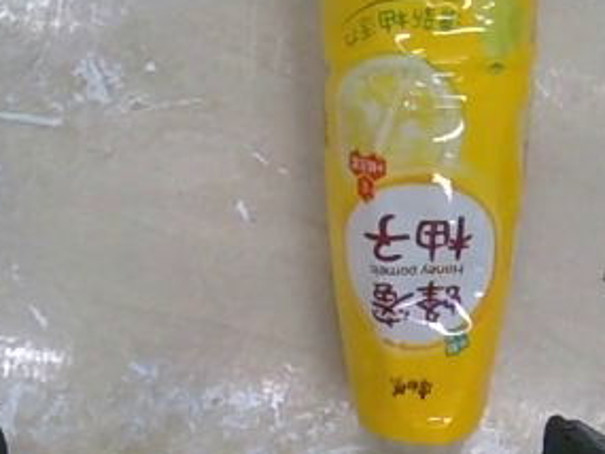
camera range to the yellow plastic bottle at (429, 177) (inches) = 10.6
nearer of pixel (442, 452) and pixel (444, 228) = pixel (444, 228)
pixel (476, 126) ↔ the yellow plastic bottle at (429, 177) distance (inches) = 0.8
